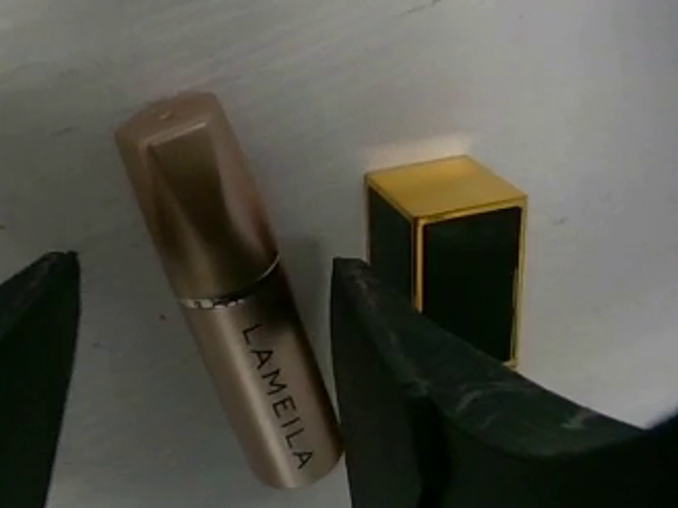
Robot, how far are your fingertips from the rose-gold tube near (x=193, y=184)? I'd put it at 0.023 meters.
